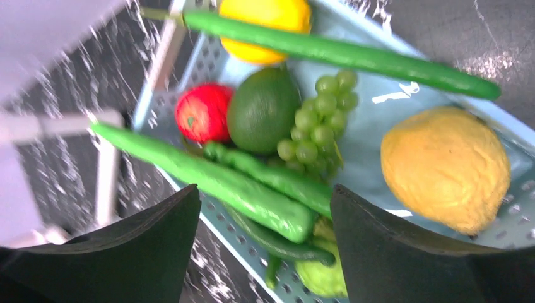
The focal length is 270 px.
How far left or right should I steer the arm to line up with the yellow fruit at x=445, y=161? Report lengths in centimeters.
10.7 right
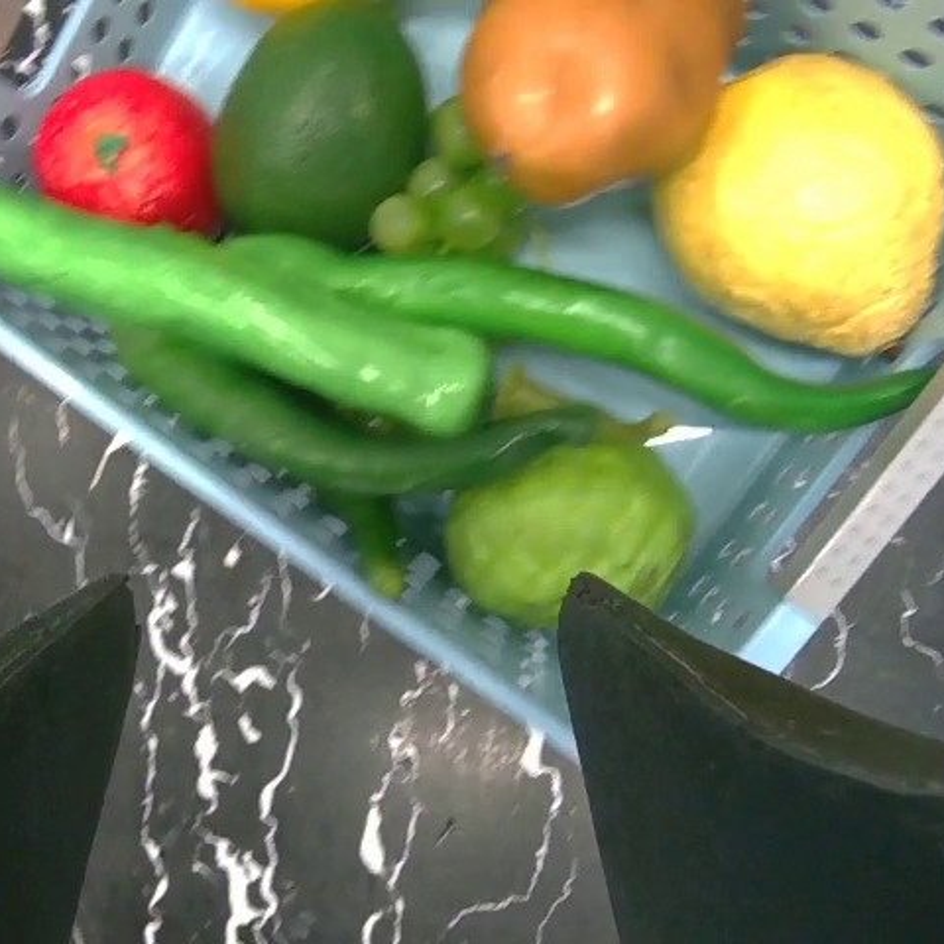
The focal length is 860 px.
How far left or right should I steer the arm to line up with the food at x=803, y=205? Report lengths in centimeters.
11.9 right
